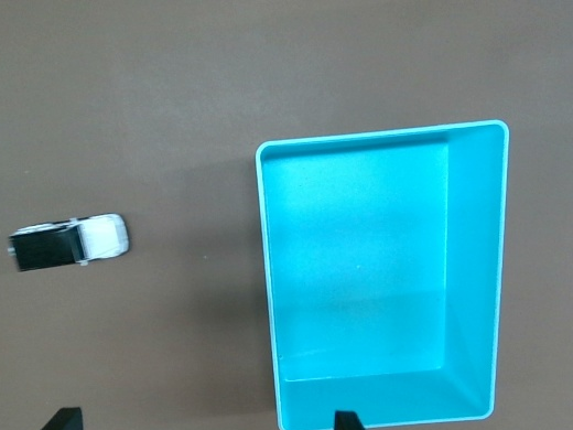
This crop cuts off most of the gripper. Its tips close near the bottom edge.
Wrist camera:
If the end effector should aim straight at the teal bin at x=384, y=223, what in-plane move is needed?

Translate 189 millimeters to the right and 70 millimeters up.

